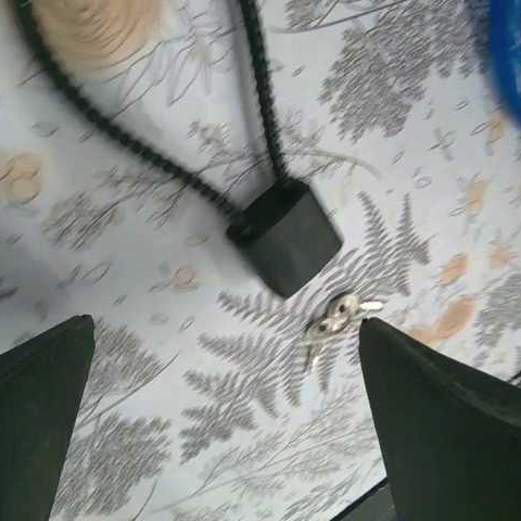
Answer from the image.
Does the plug at (284, 236) lie on the left-hand or right-hand side of the gripper?

Right.

Looking down the gripper's axis, how far ahead of the tips is the plug at (284, 236)?

27 millimeters.

